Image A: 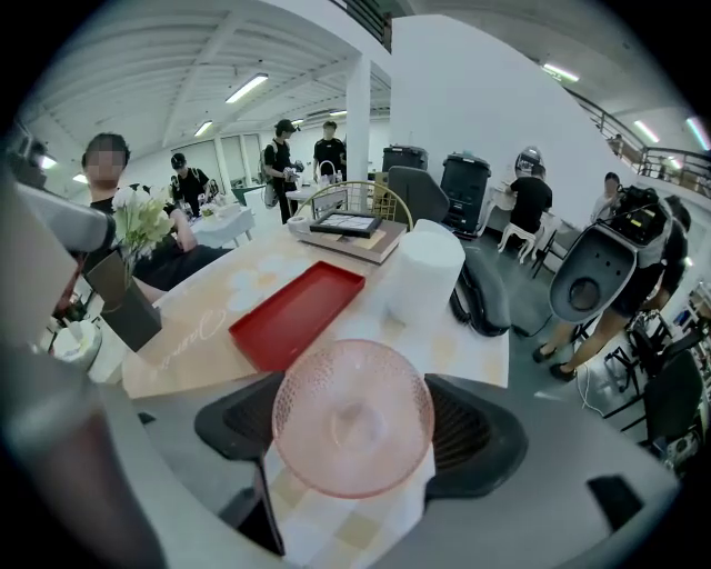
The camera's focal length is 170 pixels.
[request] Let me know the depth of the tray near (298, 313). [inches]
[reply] 9 inches
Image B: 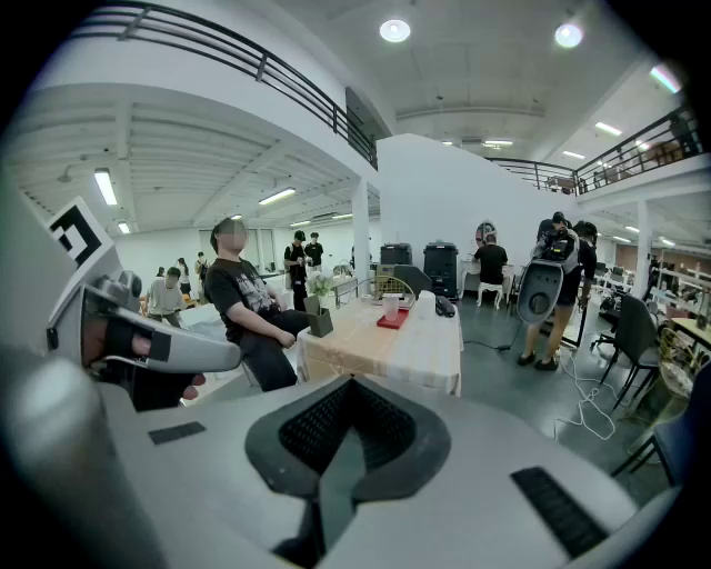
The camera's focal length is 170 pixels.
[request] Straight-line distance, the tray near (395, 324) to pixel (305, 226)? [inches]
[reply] 200 inches
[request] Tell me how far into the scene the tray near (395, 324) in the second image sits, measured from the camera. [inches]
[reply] 28 inches
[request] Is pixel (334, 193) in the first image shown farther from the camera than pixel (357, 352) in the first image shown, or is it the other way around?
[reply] Pixel (334, 193) in the first image shown
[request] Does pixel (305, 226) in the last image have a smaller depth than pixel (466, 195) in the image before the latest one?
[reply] No
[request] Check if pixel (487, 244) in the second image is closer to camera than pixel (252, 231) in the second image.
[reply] Yes
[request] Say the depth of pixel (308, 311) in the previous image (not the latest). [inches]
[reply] 9 inches
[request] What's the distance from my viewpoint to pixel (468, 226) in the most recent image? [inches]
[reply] 113 inches
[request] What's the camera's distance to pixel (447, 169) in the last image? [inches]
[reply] 109 inches
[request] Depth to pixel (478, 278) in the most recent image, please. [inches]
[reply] 112 inches
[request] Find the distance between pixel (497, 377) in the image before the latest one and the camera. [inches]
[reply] 6 inches
